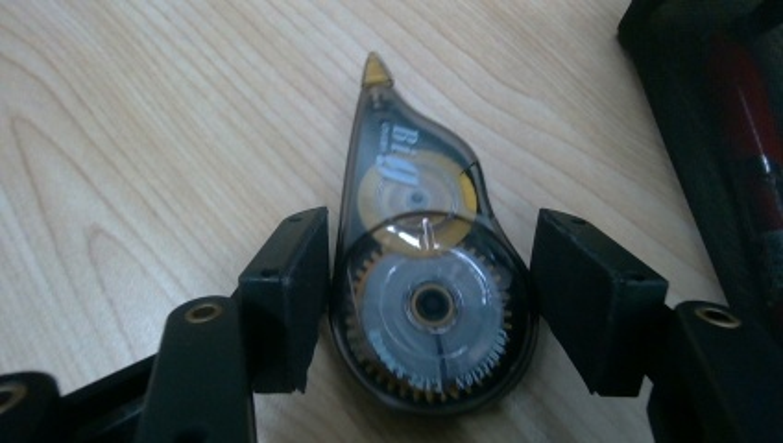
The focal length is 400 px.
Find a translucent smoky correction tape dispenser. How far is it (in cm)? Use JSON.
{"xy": [433, 316], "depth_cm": 7.9}
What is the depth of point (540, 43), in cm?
14.4
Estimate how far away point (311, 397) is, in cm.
9.7
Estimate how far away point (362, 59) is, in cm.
13.8
